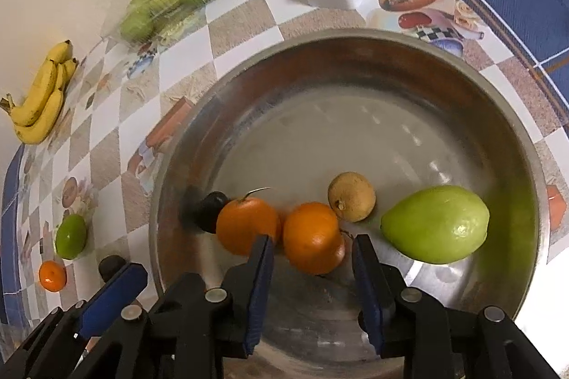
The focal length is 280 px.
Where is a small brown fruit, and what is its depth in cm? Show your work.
Location: (352, 197)
Edge pixels: (336, 176), (367, 217)
Span in pixels = √((367 - 336)² + (217 - 176)²) = 51 px
Physical span ≈ 2.7 cm
Depth = focal length · physical span / span in pixels = 280 · 2.7 / 51 = 14.8 cm
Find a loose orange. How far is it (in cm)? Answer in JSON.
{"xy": [247, 227], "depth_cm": 14.7}
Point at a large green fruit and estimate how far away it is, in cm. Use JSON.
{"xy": [436, 225], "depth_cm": 11.3}
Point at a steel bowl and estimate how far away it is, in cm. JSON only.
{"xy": [358, 36], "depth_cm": 15.5}
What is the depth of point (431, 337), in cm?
5.8
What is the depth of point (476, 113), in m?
0.133
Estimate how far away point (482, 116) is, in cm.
13.0
